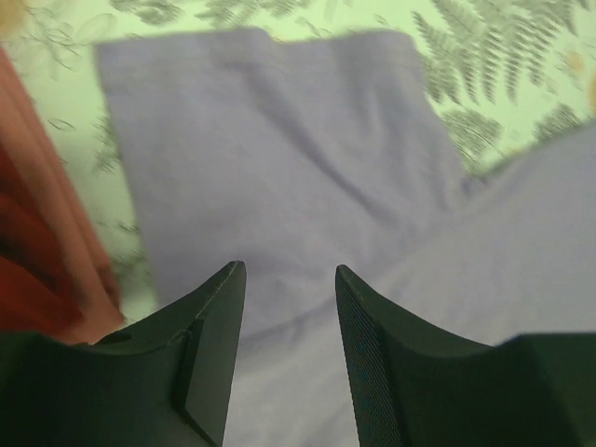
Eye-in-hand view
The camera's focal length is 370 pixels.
Depth-wise, the spot at pixel (x=366, y=302) or the spot at pixel (x=444, y=254): which comes first? Answer: the spot at pixel (x=366, y=302)
depth of the spot at pixel (x=451, y=281) Answer: about 24.8 cm
Say the depth of the spot at pixel (x=39, y=24). Answer: about 16.6 cm
Which is the closer of the two, the spot at pixel (x=250, y=26) or the spot at pixel (x=37, y=235)? Answer: the spot at pixel (x=37, y=235)
Estimate the distance that separates the spot at pixel (x=250, y=26) and the spot at pixel (x=444, y=254). Answer: about 18.3 cm
Need depth of the spot at pixel (x=237, y=221) from the camera. Answer: about 20.3 cm
Can you estimate how far the spot at pixel (x=37, y=235) is from the spot at pixel (x=451, y=281)? Answer: about 23.9 cm
